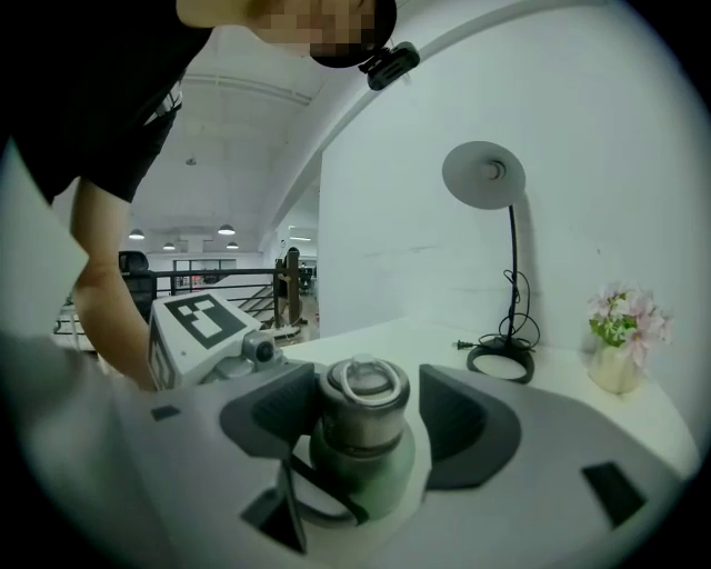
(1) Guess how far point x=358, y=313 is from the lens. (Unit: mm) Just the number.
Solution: 971
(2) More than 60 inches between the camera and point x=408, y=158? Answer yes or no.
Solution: no
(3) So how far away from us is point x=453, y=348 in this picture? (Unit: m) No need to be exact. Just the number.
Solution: 0.37
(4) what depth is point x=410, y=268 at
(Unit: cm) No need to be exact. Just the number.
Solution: 67
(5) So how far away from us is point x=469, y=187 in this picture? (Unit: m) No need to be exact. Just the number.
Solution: 0.26
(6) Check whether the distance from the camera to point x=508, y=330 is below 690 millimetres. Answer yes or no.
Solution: yes
